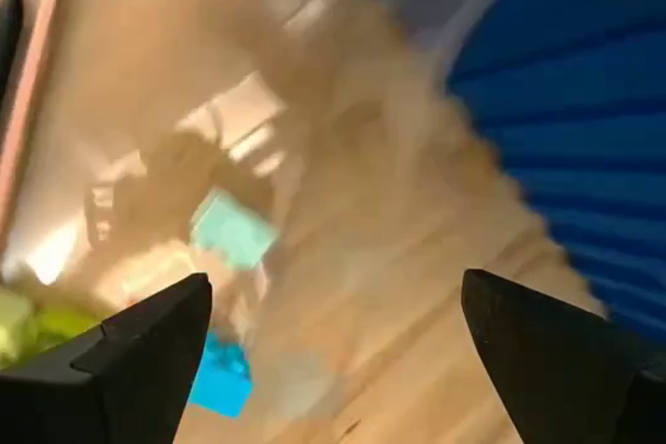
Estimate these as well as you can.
**Question:** will need to grip the teal block at column 234, row 228, how wide is it
[a] 2.9cm
[b] 1.5cm
**Answer:** a

**Question:** Determine the length of the teal block at column 234, row 228.
[a] 4.2cm
[b] 2.0cm
[c] 8.8cm
**Answer:** a

**Question:** What distance is there between the blue block at column 221, row 374 and the yellow-green block at column 1, row 330?
[a] 10.1cm
[b] 18.4cm
[c] 33.5cm
**Answer:** a

